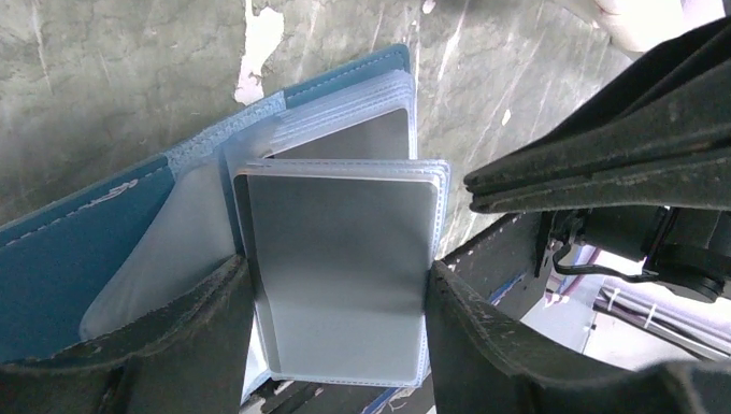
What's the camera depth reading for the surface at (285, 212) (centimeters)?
Looks like 12.6 cm.

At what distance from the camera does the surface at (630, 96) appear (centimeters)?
It's about 13.4 cm away.

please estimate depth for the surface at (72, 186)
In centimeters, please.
I'd say 10.7 cm.

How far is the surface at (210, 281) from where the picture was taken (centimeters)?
Somewhere near 11.6 cm.

